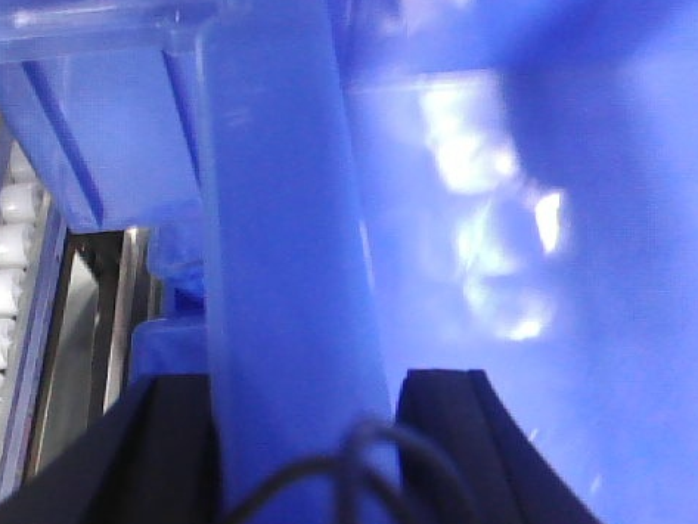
What is the depth value of the surface at [306, 191] (cm)? Just the number. 13.4
Camera distance of the blue bin at pixel [287, 179] (cm)? Just the number. 13.4
So how far away from us is the surface at [670, 210] in this picture (cm)? Just the number. 30.8
